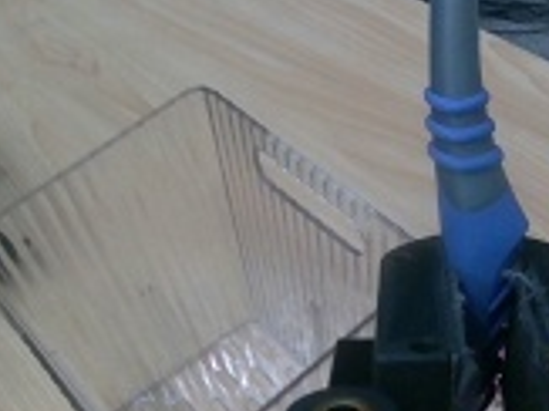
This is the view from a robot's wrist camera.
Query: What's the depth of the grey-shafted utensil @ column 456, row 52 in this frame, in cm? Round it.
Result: approx. 9 centimeters
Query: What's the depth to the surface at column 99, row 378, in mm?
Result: approx. 288 millimeters
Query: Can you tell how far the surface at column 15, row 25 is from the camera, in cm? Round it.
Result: approx. 54 centimeters
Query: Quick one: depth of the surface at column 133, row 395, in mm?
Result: approx. 304 millimeters
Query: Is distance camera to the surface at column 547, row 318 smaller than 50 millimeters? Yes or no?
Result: no
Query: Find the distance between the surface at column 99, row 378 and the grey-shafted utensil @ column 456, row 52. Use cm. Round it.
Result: approx. 23 centimeters
